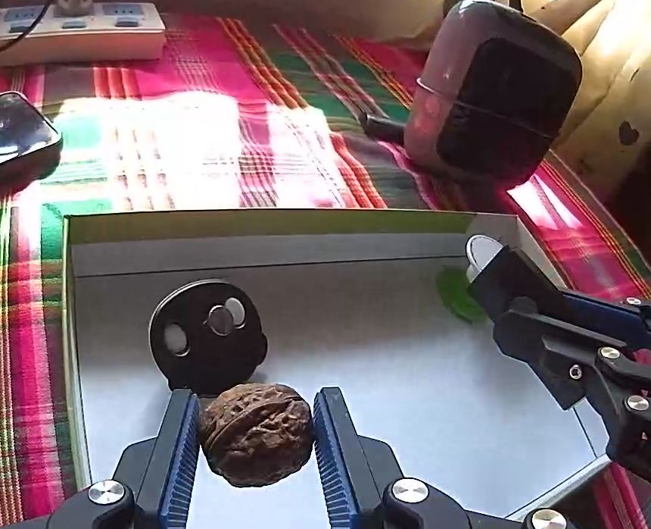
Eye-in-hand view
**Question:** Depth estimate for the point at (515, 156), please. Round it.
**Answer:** The camera is 32 cm from the point at (515, 156).

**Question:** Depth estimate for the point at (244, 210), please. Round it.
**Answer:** The camera is 18 cm from the point at (244, 210).

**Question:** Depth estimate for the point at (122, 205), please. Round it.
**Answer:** The camera is 21 cm from the point at (122, 205).

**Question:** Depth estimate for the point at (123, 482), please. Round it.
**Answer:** The camera is 7 cm from the point at (123, 482).

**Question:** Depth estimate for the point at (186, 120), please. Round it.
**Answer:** The camera is 27 cm from the point at (186, 120).

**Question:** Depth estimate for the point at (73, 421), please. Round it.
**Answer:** The camera is 11 cm from the point at (73, 421).

